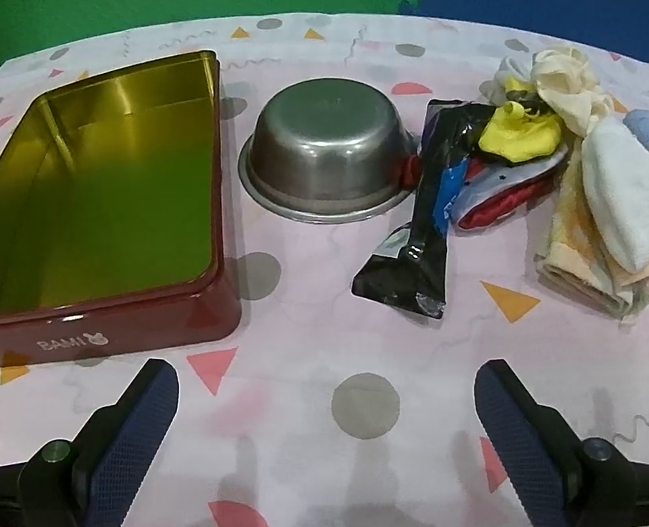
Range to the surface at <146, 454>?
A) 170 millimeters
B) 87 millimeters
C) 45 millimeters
B
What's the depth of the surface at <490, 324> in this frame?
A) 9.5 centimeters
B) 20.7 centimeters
B
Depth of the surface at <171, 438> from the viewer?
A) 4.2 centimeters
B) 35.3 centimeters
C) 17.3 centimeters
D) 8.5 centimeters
C
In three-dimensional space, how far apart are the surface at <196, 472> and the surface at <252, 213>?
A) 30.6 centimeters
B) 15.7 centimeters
B
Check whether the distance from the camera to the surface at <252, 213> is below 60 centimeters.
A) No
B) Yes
B
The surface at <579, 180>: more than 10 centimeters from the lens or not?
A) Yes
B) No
A
